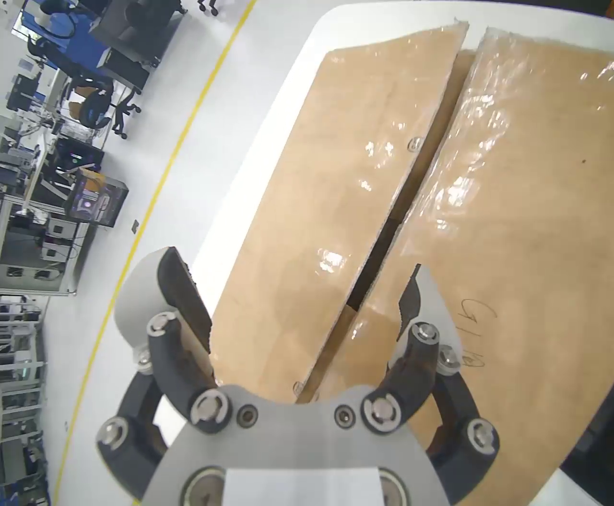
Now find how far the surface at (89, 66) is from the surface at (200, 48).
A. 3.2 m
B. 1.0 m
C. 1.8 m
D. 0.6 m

C

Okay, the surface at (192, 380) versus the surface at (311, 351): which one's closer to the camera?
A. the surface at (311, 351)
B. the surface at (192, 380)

B

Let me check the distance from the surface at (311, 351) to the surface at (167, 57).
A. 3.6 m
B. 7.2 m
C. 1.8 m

A

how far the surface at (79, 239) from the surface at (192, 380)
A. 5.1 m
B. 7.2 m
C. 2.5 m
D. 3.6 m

D

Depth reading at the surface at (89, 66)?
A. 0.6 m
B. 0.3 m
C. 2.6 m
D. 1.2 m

C

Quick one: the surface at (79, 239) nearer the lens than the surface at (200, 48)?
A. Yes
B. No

B

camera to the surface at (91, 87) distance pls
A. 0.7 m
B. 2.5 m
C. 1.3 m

B

